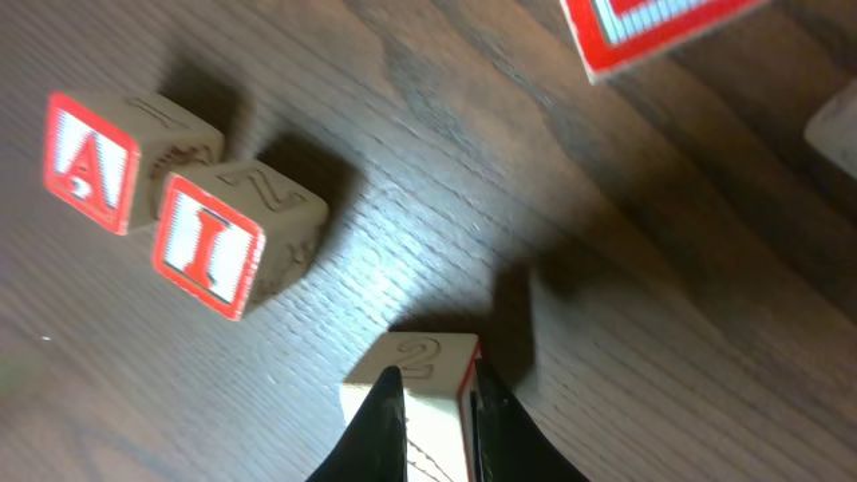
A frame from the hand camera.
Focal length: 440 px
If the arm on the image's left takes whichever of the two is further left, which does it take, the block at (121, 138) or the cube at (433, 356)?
the block

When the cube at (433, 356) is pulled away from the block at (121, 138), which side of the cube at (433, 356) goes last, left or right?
left

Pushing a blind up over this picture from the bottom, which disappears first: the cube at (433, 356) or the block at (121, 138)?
the cube

